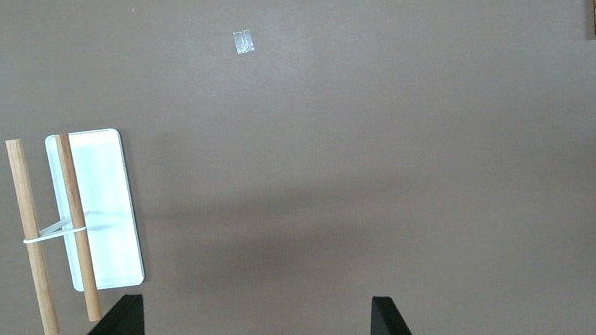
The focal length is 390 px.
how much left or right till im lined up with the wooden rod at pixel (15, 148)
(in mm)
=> 292 mm left
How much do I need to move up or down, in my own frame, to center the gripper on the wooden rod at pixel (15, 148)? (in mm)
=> 50 mm up
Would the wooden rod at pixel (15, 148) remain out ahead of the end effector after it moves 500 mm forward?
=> nope
